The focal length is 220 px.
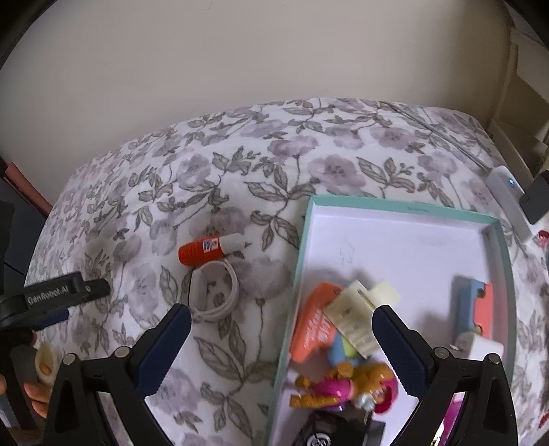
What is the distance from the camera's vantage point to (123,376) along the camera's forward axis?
0.150 ft

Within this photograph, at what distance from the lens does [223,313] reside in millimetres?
181

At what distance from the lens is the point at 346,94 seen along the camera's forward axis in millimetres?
362

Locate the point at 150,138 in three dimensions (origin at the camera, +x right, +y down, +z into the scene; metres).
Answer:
(-0.307, -0.216, 0.455)

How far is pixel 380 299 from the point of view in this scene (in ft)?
0.48

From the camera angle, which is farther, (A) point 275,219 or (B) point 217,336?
(A) point 275,219

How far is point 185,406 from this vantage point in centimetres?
14.9

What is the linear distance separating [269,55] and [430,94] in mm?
332

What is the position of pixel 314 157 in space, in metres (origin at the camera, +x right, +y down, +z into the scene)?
(0.053, -0.088, 0.283)

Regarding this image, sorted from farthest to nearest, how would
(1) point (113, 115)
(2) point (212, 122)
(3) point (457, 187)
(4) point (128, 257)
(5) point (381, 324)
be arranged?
(1) point (113, 115) > (2) point (212, 122) > (4) point (128, 257) > (3) point (457, 187) > (5) point (381, 324)

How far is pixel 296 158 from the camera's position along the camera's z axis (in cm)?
28.7

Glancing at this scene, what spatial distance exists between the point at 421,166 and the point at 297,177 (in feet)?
0.57

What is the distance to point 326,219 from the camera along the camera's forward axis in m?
0.23

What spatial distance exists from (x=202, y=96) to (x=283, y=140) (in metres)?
0.25

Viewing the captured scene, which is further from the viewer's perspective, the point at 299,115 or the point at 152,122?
the point at 152,122

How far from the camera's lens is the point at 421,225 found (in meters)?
0.20

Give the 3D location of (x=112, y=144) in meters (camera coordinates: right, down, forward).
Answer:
(-0.505, -0.256, 0.517)

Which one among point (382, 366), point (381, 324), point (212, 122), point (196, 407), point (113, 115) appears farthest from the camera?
point (113, 115)

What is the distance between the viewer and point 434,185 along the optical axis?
22.4cm

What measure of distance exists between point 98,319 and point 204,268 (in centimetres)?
21.1

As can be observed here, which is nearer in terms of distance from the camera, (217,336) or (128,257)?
(217,336)

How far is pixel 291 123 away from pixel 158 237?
10.62 inches

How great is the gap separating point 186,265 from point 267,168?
0.16m
